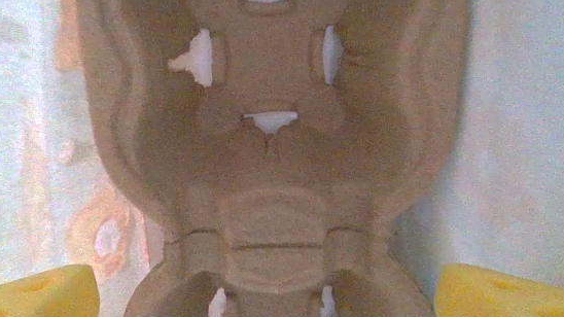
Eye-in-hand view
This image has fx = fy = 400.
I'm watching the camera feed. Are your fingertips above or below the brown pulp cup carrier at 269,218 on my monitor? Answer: below
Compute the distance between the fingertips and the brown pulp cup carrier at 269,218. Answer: 25 mm
